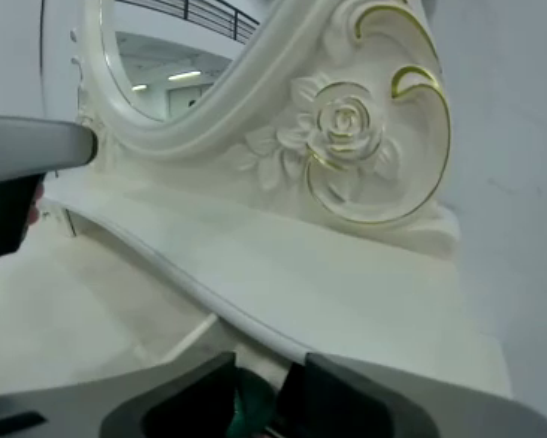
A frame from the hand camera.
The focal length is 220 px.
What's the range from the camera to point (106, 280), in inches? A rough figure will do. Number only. 10
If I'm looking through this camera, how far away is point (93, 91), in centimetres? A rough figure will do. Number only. 31
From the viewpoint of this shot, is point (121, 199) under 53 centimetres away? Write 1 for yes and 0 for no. 1
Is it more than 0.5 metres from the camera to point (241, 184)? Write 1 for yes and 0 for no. 0
